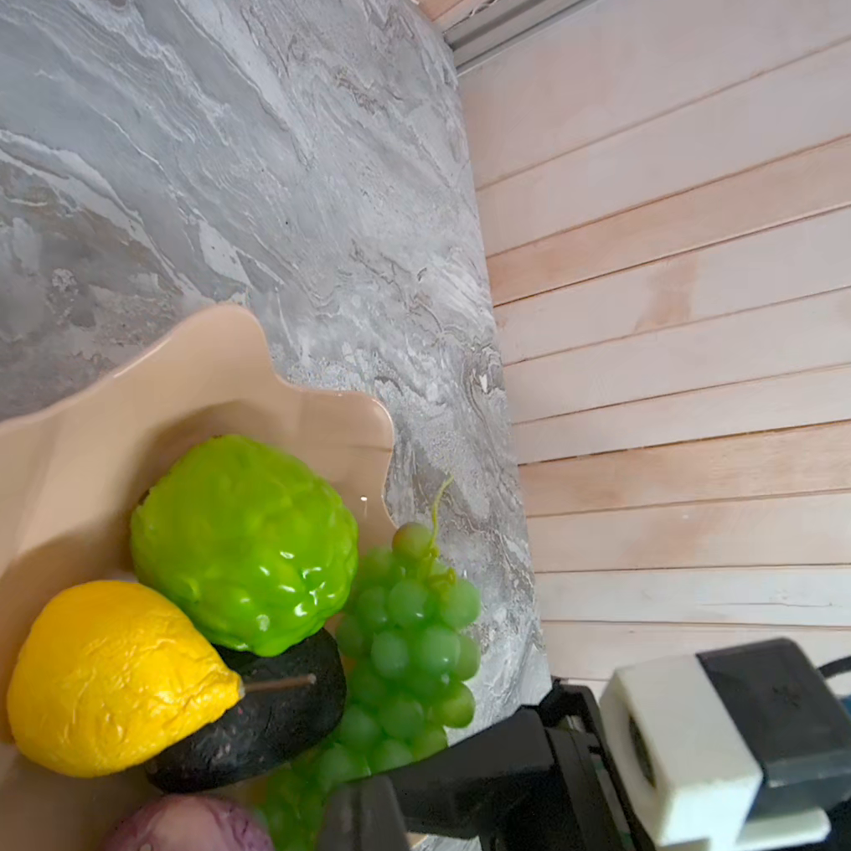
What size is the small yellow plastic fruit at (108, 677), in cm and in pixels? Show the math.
Real span ≈ 5.0 cm
Opposite edges: (60, 593), (153, 755)
Span in pixels = √((153 - 60)² + (755 - 593)²) = 187 px
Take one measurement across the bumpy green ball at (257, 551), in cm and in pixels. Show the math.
Real span ≈ 7.0 cm
Opposite edges: (167, 474), (331, 615)
Span in pixels = √((331 - 167)² + (615 - 474)²) = 216 px
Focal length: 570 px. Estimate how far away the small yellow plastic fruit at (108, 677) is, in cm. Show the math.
Depth = focal length · real span / span in pixels = 570 · 5.0 / 187 = 15.2 cm
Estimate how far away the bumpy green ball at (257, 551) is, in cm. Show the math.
Depth = focal length · real span / span in pixels = 570 · 7.0 / 216 = 18.5 cm
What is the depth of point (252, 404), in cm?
21.9
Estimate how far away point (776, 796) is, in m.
0.12
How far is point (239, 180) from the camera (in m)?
0.29
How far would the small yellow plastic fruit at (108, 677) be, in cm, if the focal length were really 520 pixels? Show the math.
Depth = focal length · real span / span in pixels = 520 · 5.0 / 187 = 13.9 cm
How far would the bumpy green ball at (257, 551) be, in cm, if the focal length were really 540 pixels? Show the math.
Depth = focal length · real span / span in pixels = 540 · 7.0 / 216 = 17.5 cm
